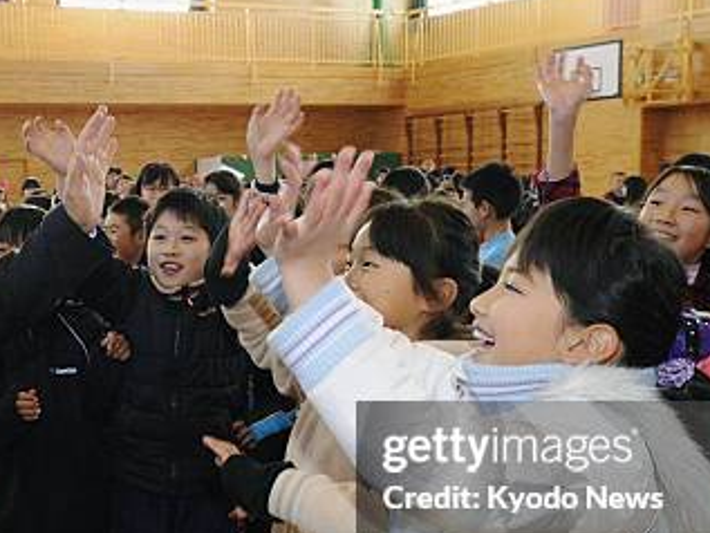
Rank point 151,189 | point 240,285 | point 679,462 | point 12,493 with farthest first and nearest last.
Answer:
point 151,189 → point 12,493 → point 240,285 → point 679,462

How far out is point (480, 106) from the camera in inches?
664

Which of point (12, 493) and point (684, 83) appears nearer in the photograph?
point (12, 493)

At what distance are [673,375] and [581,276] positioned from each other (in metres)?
0.23

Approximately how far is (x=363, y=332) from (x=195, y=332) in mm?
1746

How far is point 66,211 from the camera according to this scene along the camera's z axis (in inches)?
74.2

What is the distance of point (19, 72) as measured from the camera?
1469 centimetres

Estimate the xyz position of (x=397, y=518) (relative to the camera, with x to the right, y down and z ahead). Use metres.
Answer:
(0.06, 0.36, 1.39)

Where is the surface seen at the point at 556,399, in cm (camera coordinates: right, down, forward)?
(27, 18, 135)

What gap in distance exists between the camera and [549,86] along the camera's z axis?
3.37 m

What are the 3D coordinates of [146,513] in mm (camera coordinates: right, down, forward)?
(-616, 735, 2816)

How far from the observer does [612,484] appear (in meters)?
1.30

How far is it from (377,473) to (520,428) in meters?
0.20

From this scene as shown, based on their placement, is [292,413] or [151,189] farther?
[151,189]

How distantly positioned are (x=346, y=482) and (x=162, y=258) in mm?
1163

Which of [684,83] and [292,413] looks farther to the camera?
[684,83]

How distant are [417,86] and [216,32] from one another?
3756 mm

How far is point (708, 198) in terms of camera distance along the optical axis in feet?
10.4

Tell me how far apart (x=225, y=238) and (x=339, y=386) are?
4.43 ft

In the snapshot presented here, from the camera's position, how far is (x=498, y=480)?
125 centimetres

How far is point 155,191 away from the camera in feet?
19.8

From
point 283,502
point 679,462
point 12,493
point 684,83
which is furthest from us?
point 684,83

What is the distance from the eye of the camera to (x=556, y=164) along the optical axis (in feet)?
11.4
